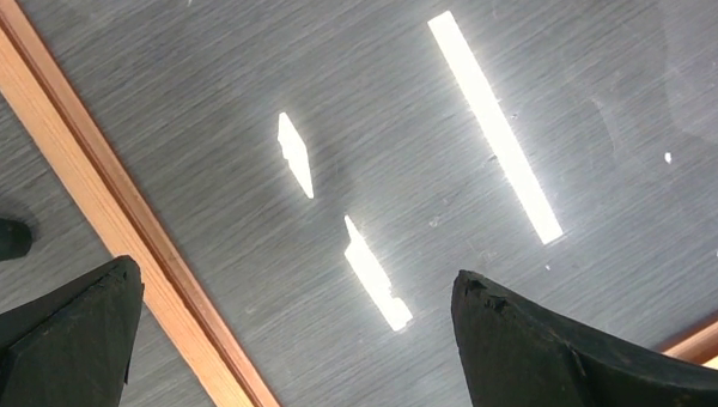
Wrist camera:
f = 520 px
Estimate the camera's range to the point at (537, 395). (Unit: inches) about 3.8 inches
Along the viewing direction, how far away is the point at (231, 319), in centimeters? about 24.2 centimeters
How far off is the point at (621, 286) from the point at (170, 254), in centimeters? about 22.8 centimeters
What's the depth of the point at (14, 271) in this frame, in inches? about 8.6 inches
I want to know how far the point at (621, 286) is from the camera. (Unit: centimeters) about 28.0 centimeters
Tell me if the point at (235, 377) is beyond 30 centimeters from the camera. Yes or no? no
